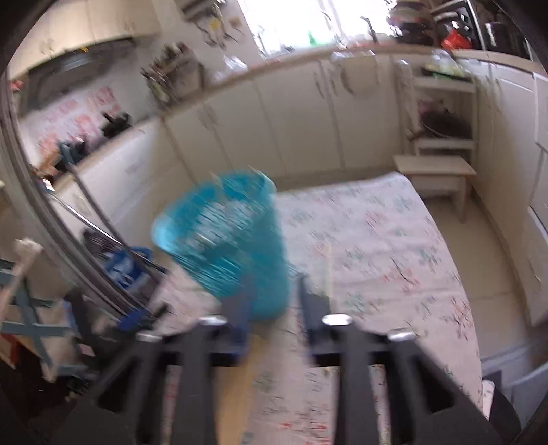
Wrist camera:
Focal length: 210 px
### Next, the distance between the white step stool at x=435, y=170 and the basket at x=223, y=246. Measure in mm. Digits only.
870

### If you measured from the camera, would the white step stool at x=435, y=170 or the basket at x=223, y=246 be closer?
basket

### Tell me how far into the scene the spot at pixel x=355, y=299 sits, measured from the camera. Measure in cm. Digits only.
24.6

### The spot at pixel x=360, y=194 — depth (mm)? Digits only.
395

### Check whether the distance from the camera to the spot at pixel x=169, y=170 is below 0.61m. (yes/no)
No.

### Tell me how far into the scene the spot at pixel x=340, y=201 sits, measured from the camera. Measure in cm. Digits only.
39.9

